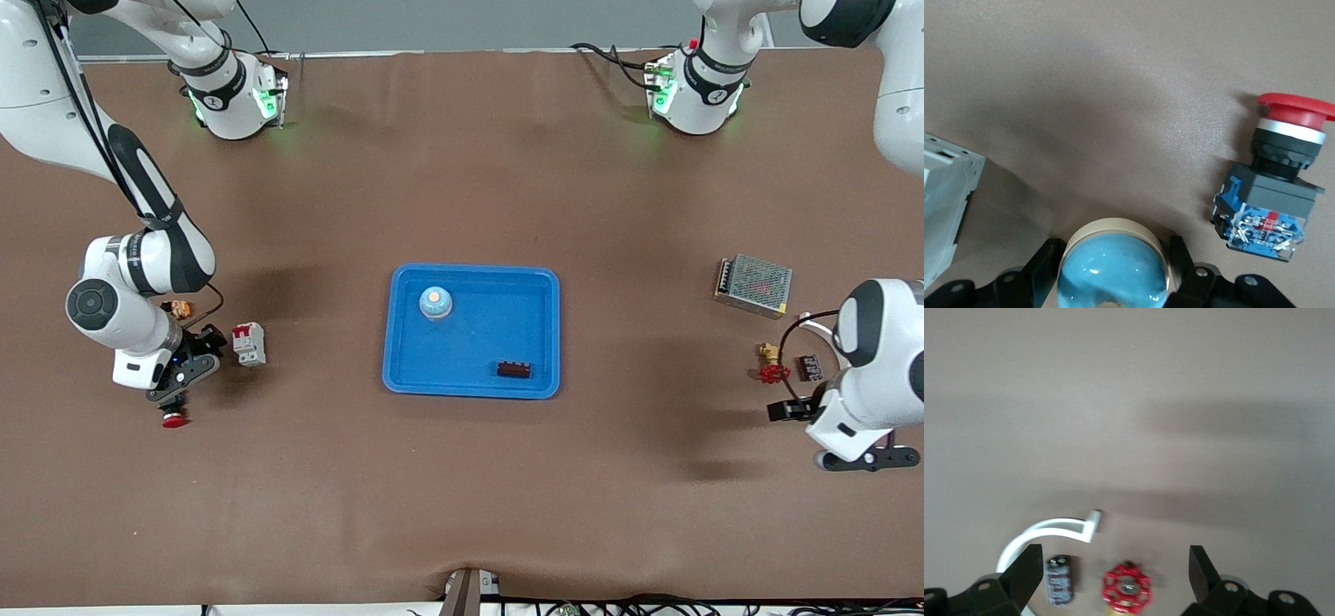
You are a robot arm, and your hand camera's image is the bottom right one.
Please give the three-axis offset from the jaws to the red valve at (1126, 587). Give it in metres. A rough figure will do.
0.01 metres to the right; 0.07 metres down; 0.08 metres forward.
Please give the three-axis offset from the jaws to the dark electrolytic capacitor at (1058, 581). Give it in metres. A rough figure will do.
0.07 metres to the left; 0.07 metres down; 0.09 metres forward.
